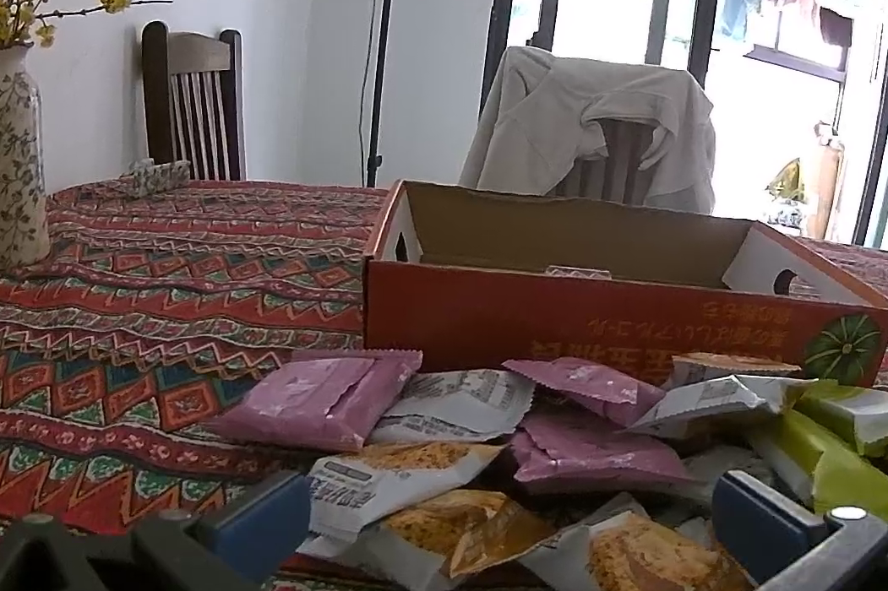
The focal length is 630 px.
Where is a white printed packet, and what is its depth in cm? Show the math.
Pixel: (477, 405)
Opposite edges: (391, 407), (531, 405)
Size in the image = √((531 − 391)² + (407 − 405)²) = 140 px
True size ≈ 6.7 cm
Distance from the camera = focal length × true size ÷ size in the image = 630 × 6.7 ÷ 140 = 30.1 cm
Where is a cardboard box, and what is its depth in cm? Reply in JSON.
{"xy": [459, 287], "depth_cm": 31.9}
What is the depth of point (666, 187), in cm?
135.5
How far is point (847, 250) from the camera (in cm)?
85.7
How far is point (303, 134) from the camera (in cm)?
194.6
